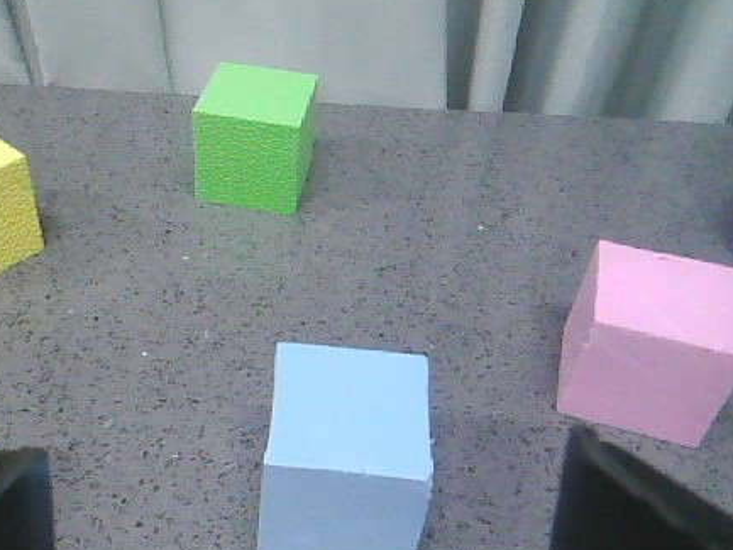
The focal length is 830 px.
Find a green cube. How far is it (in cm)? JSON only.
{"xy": [254, 115], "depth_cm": 45.4}
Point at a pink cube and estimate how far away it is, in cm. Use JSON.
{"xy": [657, 347], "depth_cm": 34.6}
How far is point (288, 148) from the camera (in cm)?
45.9
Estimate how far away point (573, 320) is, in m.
0.403
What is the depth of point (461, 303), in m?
0.441
